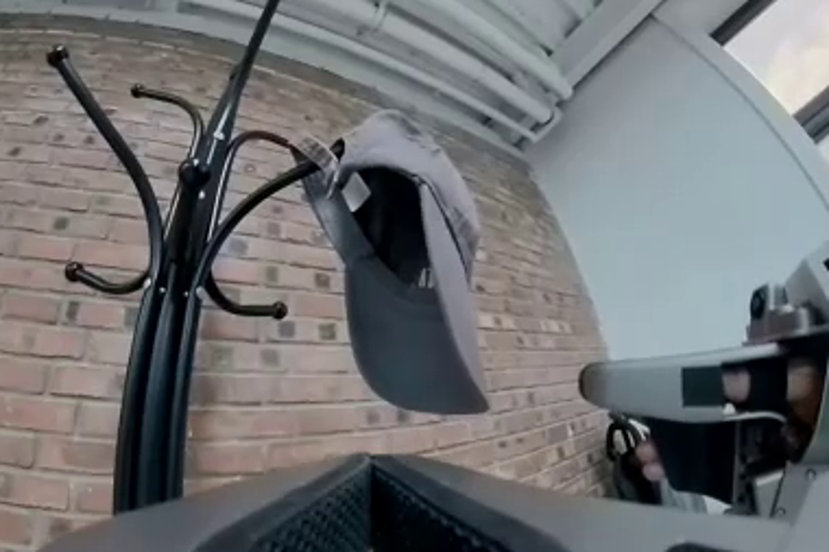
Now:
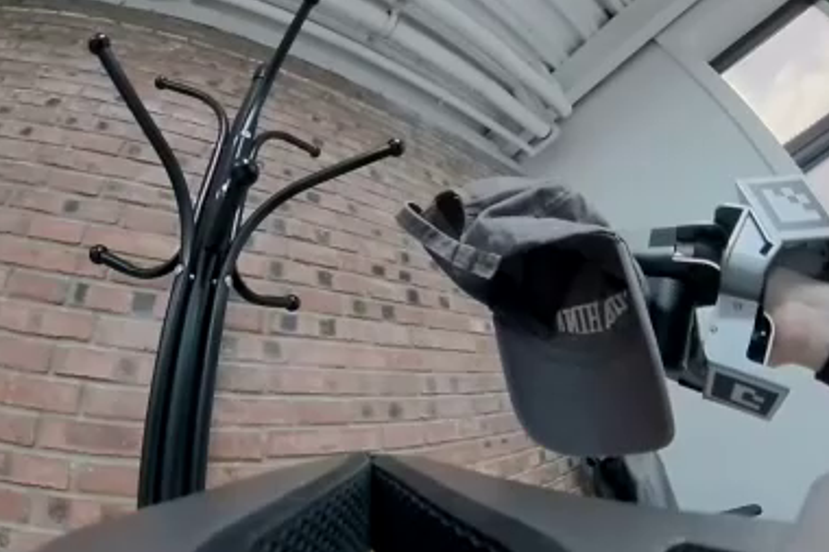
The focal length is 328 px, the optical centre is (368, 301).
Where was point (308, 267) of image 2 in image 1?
[305, 270]
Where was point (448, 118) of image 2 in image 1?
[446, 109]
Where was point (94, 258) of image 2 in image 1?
[70, 275]
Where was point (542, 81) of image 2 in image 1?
[539, 65]
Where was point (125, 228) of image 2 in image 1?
[115, 242]
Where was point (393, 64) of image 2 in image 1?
[385, 57]
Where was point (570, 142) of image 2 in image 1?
[573, 125]
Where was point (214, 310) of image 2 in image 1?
[187, 321]
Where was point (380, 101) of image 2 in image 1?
[374, 96]
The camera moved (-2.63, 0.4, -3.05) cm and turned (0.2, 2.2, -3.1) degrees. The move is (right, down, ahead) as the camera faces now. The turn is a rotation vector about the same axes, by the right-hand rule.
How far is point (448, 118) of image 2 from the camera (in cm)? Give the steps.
In image 1: (446, 109)
Lens distortion: too large to triangulate
Depth: about 147.3 cm
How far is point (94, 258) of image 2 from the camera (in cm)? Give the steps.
In image 1: (70, 275)
Lens distortion: too large to triangulate
Depth: about 29.1 cm
